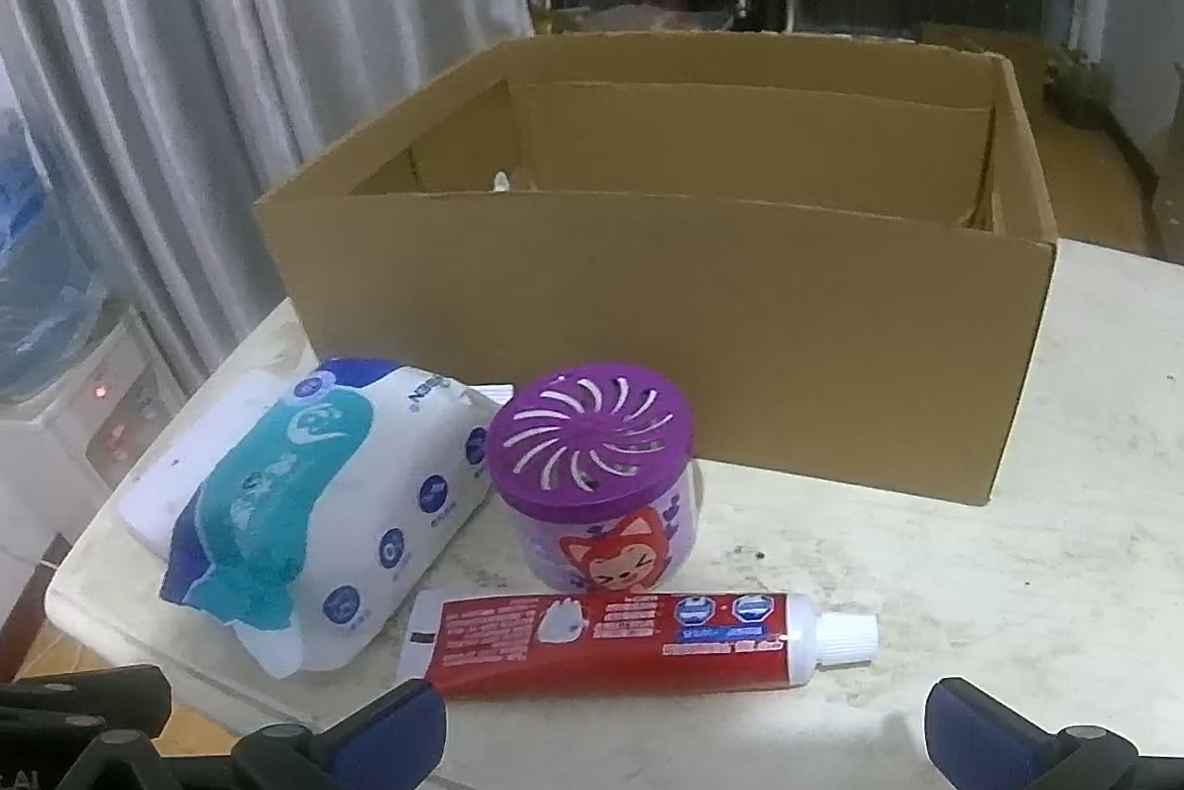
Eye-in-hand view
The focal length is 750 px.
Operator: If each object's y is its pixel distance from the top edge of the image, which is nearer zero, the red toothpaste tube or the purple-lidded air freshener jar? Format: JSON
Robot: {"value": "the purple-lidded air freshener jar"}
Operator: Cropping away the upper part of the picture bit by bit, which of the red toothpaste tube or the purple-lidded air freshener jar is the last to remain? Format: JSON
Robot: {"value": "the red toothpaste tube"}
